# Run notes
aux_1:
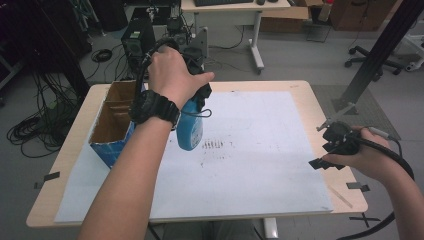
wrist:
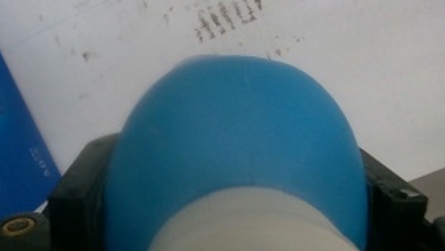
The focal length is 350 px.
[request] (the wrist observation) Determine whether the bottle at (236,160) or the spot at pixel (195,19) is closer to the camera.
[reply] bottle at (236,160)
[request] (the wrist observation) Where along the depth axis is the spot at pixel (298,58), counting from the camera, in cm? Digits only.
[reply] 37.0
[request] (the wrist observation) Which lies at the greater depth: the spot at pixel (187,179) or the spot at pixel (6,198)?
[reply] spot at pixel (6,198)
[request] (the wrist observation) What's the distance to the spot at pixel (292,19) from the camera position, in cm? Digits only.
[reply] 36.3
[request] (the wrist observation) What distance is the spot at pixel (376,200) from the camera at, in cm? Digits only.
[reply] 8.6
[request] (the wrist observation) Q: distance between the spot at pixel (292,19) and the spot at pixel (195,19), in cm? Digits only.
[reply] 9.7
